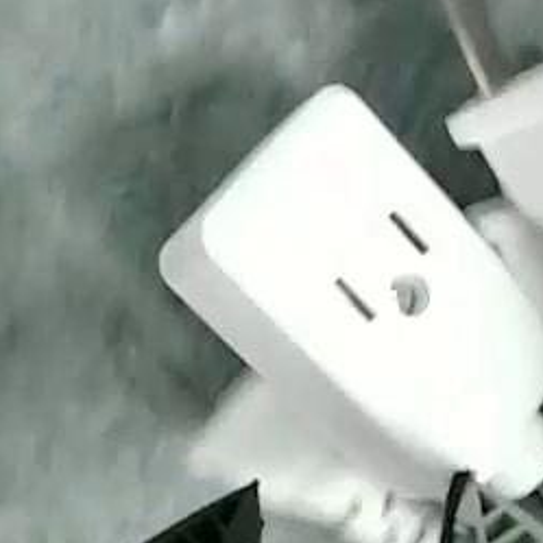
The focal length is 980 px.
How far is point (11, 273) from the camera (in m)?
0.14
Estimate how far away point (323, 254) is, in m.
0.12
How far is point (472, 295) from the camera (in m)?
0.13
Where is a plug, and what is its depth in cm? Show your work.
Pixel: (332, 262)
Edges: (303, 409), (477, 238)
Span in pixels = √((477 − 303)² + (409 − 238)²) = 244 px
Physical span ≈ 3.2 cm
Distance from the camera = focal length × physical span ÷ span in pixels = 980 × 3.2 ÷ 244 = 12.9 cm
